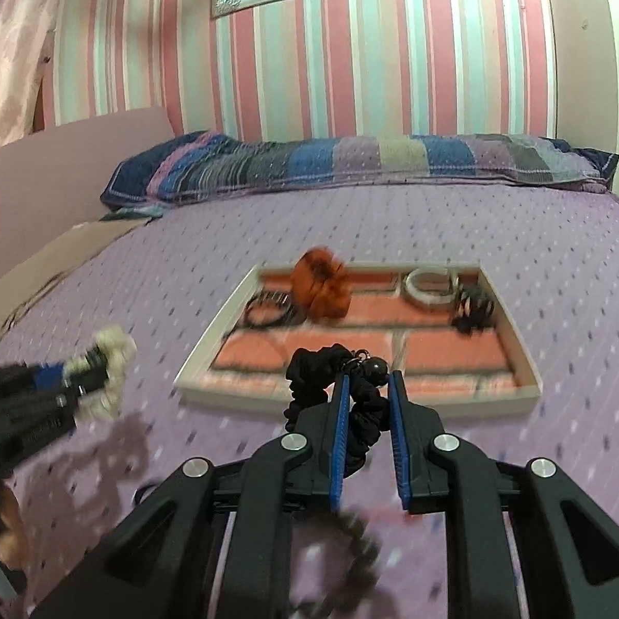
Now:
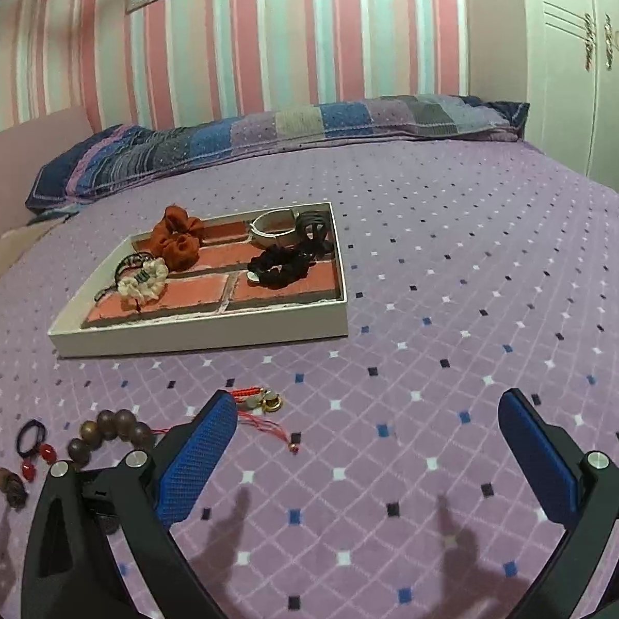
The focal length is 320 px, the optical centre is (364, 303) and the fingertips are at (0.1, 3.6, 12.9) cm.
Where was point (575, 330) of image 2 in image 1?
out of view
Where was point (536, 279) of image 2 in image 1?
out of view
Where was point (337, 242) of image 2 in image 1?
[507, 319]
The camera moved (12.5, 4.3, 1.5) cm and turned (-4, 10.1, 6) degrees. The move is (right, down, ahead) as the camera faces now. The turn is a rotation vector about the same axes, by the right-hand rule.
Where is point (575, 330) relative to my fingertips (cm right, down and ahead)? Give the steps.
In image 1: out of view, so can't triangulate
Estimated depth ≈ 23.7 cm
Right of the camera ≈ 18.7 cm
Down from the camera ≈ 2.4 cm
From the fingertips = (right, down, depth) - fingertips = (18.7, 2.4, 23.7) - (0.1, 3.6, 12.9) = (18.6, -1.2, 10.8) cm
Would closing now pinch that exact spot? no
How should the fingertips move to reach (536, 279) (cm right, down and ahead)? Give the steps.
In image 1: out of view, so can't triangulate
Estimated depth ≈ 30.5 cm
Right of the camera ≈ 18.3 cm
Down from the camera ≈ -2.5 cm
From the fingertips = (right, down, depth) - fingertips = (18.3, -2.5, 30.5) - (0.1, 3.6, 12.9) = (18.2, -6.1, 17.6) cm
Would closing now pinch that exact spot? no
